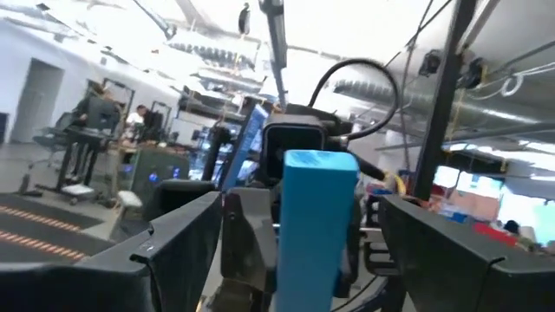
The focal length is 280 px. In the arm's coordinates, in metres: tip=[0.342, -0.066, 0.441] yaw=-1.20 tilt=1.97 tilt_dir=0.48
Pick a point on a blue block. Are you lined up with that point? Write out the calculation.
Blue block: at (321, 172)
Spot straight below the gripper: (293, 257)
Offset right in the picture ~ 0.000 m
Offset up in the picture ~ -0.018 m (as if seen from straight overhead; perspective puts the point's pixel above the landing spot)
Picture right, in the arm's axes = (cos(yaw), sin(yaw)) = (cos(-1.20), sin(-1.20)) = (0.362, -0.932)
Picture up, in the arm's axes = (-sin(yaw), cos(yaw)) = (0.932, 0.362)
Move = offset right * picture right + offset up * picture up = 0.000 * (0.362, -0.932) + (-0.018) * (0.932, 0.362) = (-0.017, -0.007) m
New position = tip + move = (0.342, -0.066) + (-0.017, -0.007) = (0.325, -0.073) m
Length of the move = sqrt((-0.017)**2 + (-0.007)**2) = 0.018 m
Lined up (within 0.02 m)? 0.018 < 0.02, so yes
